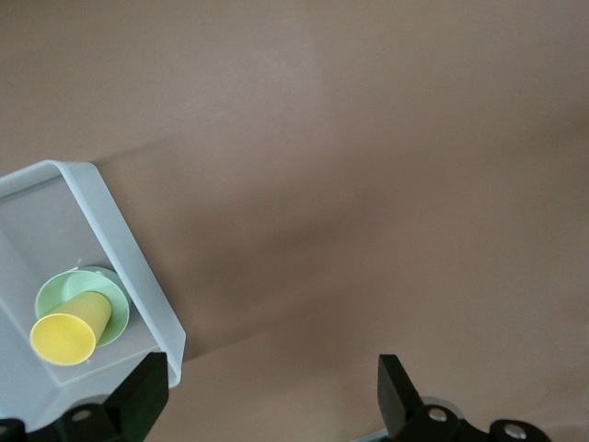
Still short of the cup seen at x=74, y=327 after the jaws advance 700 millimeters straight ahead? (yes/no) No
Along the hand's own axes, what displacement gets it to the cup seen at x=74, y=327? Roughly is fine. Left by 11 inches; down by 4 inches; forward by 11 inches
